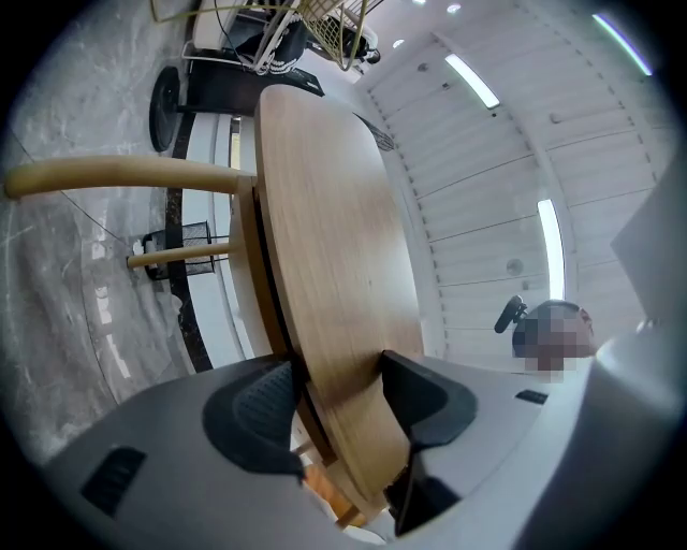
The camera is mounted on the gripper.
Could you work out the distance between the surface at 471,326 and the white slatted ceiling near 483,194 in metres? -> The Euclidean distance from the surface at 471,326 to the white slatted ceiling near 483,194 measures 1.83 metres.
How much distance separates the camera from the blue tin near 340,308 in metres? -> I don't see the blue tin anywhere in the frame.
